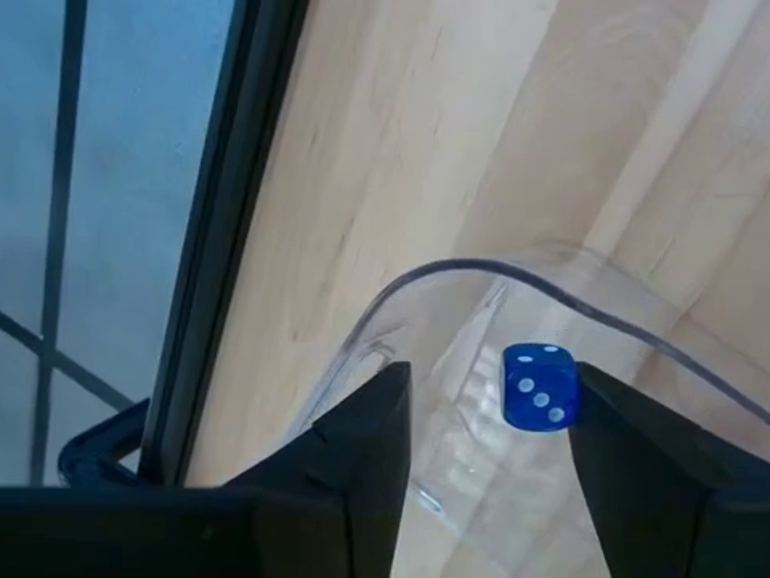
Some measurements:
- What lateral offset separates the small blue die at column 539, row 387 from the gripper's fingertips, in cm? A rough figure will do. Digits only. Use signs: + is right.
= 1
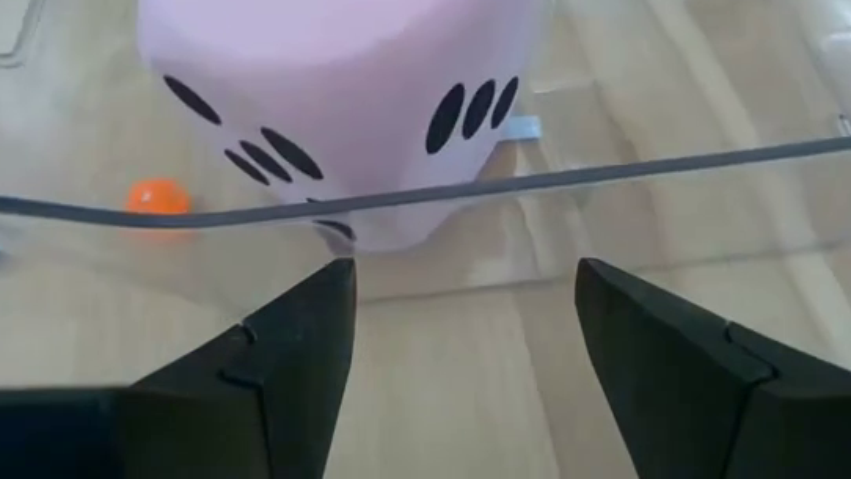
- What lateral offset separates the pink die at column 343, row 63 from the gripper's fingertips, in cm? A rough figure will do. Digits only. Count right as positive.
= -3
